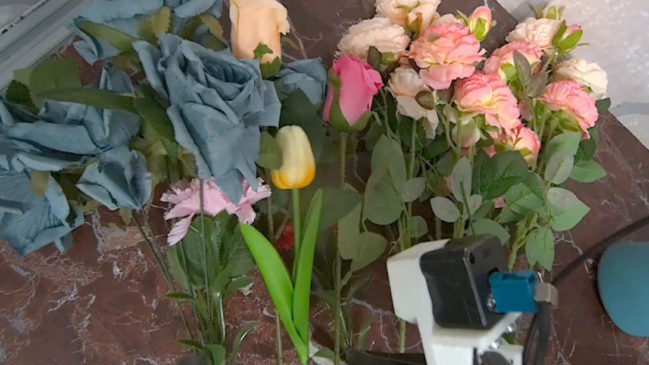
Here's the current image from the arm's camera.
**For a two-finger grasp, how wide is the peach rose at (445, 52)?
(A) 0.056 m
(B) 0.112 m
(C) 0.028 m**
(A)

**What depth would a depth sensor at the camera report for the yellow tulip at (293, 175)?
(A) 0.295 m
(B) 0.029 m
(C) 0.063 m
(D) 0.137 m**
(A)

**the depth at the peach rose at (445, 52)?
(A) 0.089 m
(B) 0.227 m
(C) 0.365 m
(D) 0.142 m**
(C)

